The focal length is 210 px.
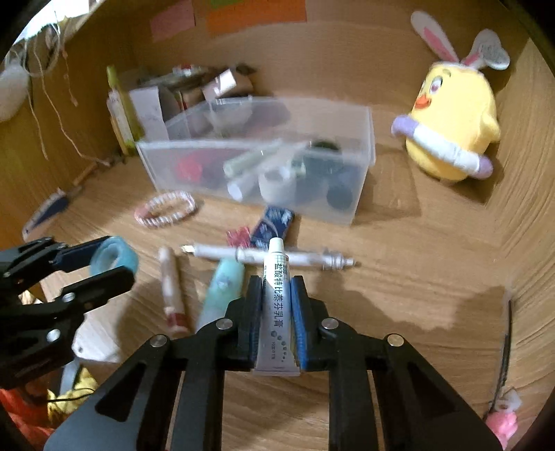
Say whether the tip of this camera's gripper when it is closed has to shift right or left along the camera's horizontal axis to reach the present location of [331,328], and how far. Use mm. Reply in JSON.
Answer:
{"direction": "right", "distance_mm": 21}

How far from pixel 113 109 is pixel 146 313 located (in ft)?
1.340

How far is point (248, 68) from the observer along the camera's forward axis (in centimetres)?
32.6

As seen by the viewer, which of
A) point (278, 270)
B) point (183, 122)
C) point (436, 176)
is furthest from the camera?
point (183, 122)

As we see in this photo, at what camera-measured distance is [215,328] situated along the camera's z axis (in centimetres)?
7.5

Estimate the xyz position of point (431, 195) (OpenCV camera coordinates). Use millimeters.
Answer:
(200, -44, 215)

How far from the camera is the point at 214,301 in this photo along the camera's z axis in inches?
5.54

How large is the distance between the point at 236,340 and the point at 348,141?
288mm

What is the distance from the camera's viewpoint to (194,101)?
1.103 feet

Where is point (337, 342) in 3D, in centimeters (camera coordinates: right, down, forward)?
(2.3, 4.0, 6.7)

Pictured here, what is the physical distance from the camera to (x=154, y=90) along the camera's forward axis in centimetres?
26.9

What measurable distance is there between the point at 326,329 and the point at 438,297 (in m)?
0.132

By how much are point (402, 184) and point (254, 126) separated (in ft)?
0.768

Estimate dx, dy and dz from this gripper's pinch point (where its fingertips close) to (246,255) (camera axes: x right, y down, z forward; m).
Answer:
(-0.022, -0.017, 0.035)

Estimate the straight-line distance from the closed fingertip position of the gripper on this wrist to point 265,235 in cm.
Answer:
6.1

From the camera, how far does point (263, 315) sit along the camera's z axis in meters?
0.098

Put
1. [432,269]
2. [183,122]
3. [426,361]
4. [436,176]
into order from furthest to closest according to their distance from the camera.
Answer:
1. [183,122]
2. [436,176]
3. [432,269]
4. [426,361]

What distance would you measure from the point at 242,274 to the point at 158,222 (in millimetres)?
124

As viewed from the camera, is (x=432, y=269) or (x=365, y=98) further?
(x=365, y=98)

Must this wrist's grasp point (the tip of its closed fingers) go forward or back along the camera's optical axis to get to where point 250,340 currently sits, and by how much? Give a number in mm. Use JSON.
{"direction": "back", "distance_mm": 57}

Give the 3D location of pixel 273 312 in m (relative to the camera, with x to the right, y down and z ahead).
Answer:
(0.000, 0.040, 0.099)

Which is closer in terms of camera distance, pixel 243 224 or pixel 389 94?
pixel 243 224

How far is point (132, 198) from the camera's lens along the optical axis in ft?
0.874

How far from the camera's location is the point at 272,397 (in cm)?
10.4

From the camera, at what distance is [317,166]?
15.9 cm

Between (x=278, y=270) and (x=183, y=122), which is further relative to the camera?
(x=183, y=122)

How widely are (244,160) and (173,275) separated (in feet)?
0.378
